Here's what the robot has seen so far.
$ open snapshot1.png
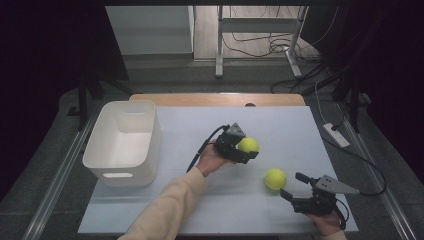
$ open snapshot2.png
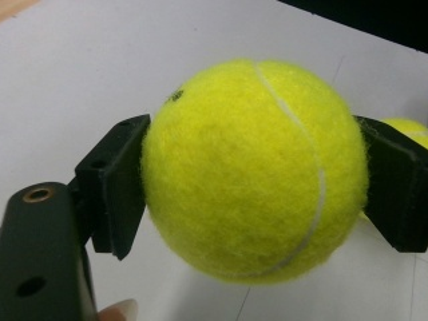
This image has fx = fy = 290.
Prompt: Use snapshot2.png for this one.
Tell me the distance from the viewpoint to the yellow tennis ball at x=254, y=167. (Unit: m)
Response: It's about 0.067 meters away.

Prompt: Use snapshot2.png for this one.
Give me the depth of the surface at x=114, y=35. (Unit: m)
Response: Roughly 0.286 meters from the viewpoint.

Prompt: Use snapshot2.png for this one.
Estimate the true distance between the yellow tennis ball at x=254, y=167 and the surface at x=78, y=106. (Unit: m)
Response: The distance is about 0.206 meters.

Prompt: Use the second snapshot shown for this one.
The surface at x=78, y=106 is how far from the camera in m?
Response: It's about 0.232 meters away.

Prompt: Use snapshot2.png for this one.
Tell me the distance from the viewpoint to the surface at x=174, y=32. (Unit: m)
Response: The depth is 0.298 meters.

